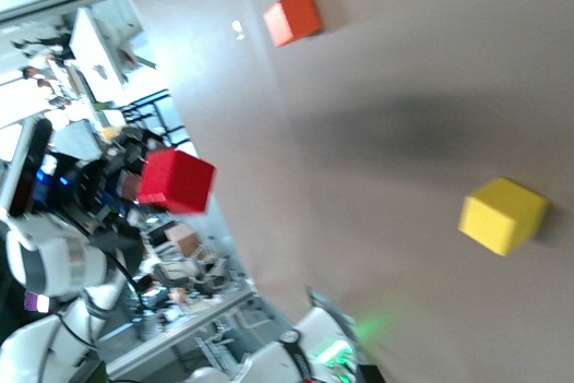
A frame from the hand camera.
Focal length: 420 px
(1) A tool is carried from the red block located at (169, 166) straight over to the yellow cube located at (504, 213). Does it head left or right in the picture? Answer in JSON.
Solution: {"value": "right"}
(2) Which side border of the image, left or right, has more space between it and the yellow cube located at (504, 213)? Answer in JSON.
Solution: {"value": "left"}
